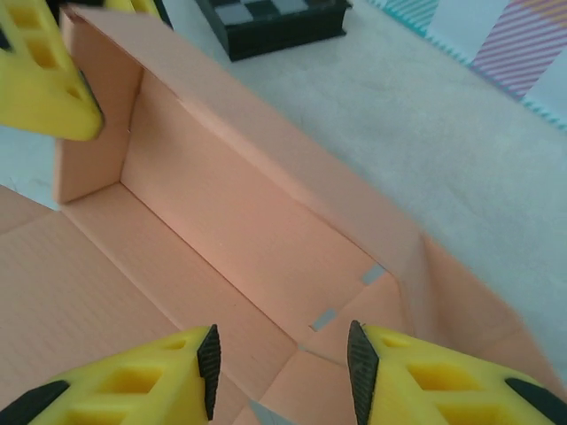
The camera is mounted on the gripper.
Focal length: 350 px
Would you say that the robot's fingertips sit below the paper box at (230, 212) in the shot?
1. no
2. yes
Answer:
2
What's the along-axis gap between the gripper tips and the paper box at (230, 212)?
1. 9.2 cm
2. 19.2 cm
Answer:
1
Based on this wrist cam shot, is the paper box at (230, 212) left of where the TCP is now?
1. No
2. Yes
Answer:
2
